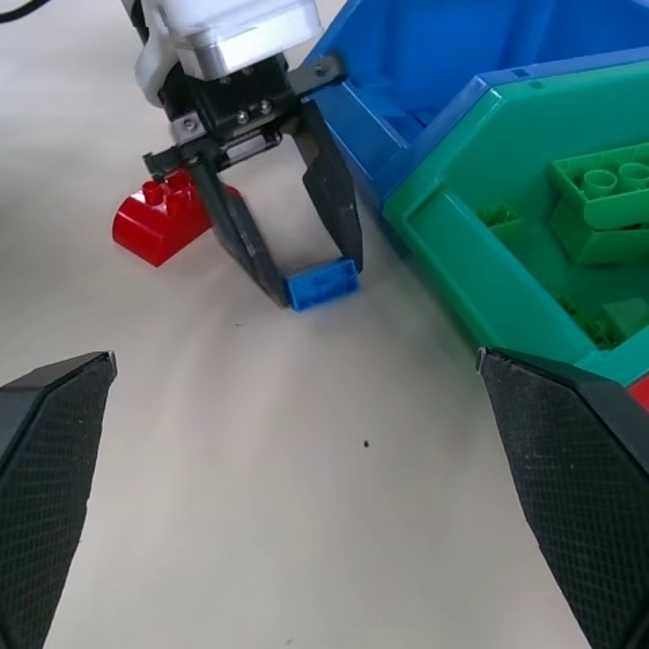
Operator: If the red block at x=160, y=219 were nudged slightly to the left from the camera's view, would the red block at x=160, y=219 and the blue block at x=315, y=287 end up closer together or further apart?
Robot: Further apart.
Operator: Is it wrong to say that the red block at x=160, y=219 sits right of the blue block at x=315, y=287 from the camera's point of view?
Robot: Yes.
